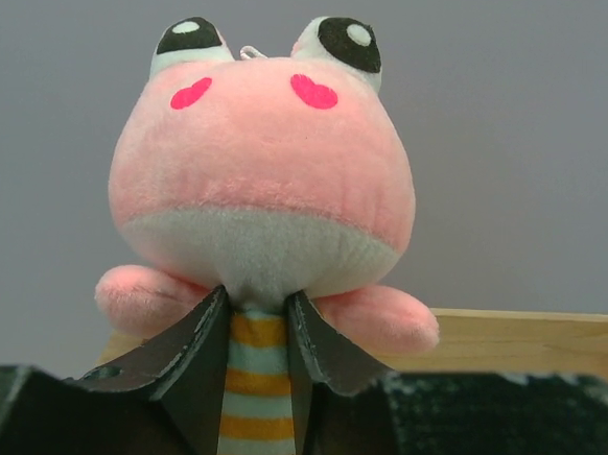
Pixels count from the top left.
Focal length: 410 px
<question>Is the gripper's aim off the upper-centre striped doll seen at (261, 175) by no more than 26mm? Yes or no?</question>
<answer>No.</answer>
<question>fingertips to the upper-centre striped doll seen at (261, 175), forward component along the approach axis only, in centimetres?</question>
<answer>About 1.1cm along the axis.</answer>
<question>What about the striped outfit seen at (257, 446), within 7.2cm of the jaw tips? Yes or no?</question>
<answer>Yes.</answer>
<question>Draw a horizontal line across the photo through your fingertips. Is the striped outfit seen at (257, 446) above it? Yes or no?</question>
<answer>No.</answer>
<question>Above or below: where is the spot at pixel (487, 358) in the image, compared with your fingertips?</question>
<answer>In the image, the spot at pixel (487, 358) is below the fingertips.</answer>
